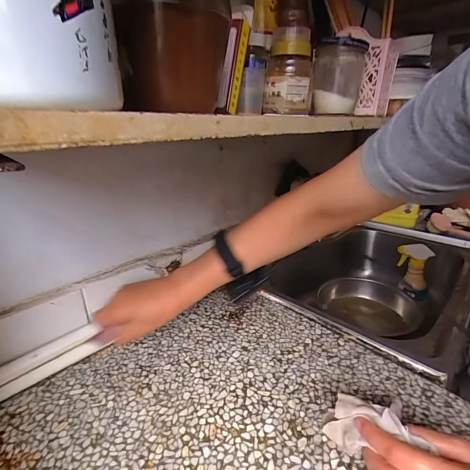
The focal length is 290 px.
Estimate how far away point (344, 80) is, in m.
0.43
